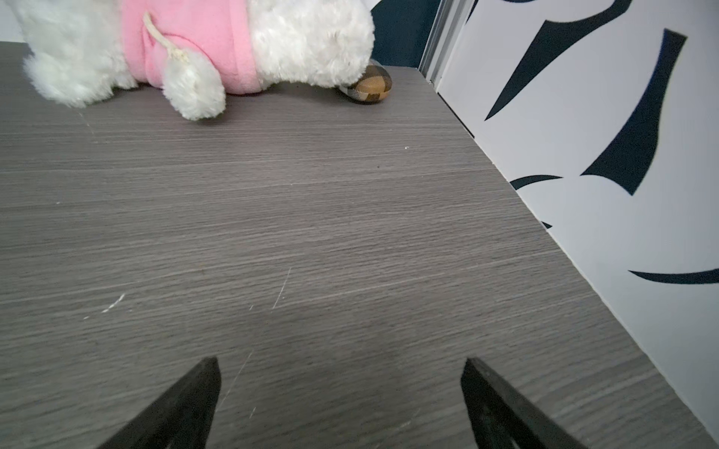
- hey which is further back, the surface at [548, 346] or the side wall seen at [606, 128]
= side wall seen at [606, 128]
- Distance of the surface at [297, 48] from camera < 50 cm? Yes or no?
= Yes
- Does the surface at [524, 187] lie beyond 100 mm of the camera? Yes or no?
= Yes
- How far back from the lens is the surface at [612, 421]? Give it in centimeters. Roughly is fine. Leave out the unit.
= 15
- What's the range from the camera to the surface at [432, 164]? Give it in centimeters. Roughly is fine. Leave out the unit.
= 28
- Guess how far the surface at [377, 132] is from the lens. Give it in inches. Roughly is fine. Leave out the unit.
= 11
